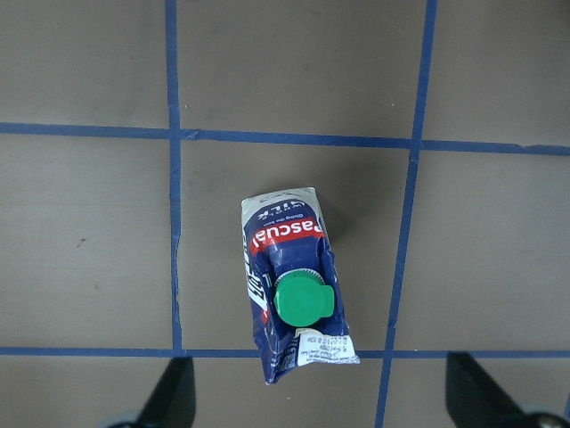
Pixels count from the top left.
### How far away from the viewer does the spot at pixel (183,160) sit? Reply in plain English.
Roughly 40.4 centimetres from the viewpoint.

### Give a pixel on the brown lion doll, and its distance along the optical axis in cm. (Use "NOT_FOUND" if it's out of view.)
NOT_FOUND

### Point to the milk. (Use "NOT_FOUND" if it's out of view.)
(289,286)

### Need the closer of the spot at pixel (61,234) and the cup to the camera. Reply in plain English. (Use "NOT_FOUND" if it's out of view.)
NOT_FOUND

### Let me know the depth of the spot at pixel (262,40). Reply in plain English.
It's about 37.9 centimetres away.

